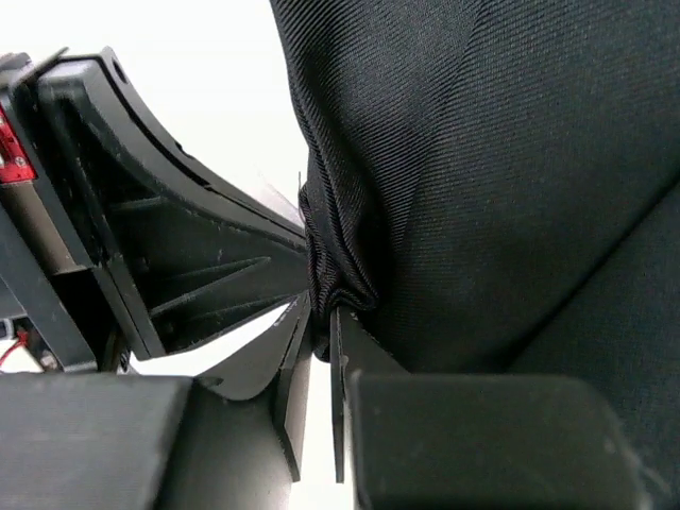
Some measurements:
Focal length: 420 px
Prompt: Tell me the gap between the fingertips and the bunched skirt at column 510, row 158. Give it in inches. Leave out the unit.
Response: 3.1

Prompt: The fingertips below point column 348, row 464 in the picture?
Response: no

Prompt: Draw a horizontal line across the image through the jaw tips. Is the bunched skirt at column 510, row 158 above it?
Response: yes

